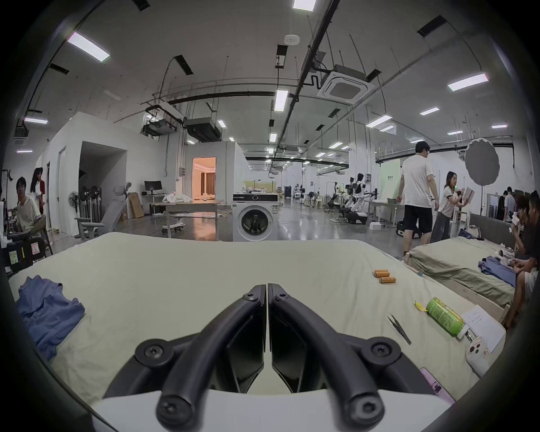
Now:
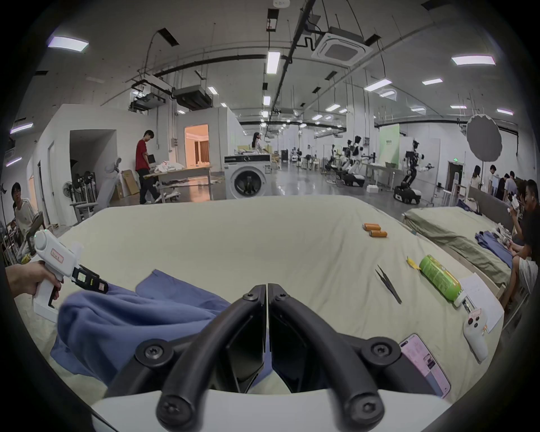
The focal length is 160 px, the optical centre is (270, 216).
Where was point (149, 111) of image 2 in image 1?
[160, 137]
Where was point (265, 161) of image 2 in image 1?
[272, 201]
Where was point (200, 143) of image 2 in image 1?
[206, 174]
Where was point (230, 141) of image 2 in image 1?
[236, 176]
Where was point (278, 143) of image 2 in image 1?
[281, 179]
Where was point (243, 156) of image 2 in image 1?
[251, 195]
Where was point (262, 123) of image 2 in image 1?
[267, 159]
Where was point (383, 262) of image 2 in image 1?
[393, 308]
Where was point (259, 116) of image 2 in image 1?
[265, 152]
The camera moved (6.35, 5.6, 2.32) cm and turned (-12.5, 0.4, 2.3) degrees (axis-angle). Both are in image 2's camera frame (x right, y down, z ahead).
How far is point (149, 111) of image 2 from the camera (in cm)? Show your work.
Same point in image 1: (160, 137)
Lens distortion: too large to triangulate
Estimated depth ≈ 446.4 cm
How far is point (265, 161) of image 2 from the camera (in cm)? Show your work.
Same point in image 1: (272, 201)
Lens distortion: small
Corrected for the turn = (272, 201) rotated by (12.5, -0.4, -2.3) degrees = (270, 164)
Parallax in x = 270 - 265 = 5 px, too small to triangulate
Estimated depth ≈ 191.7 cm
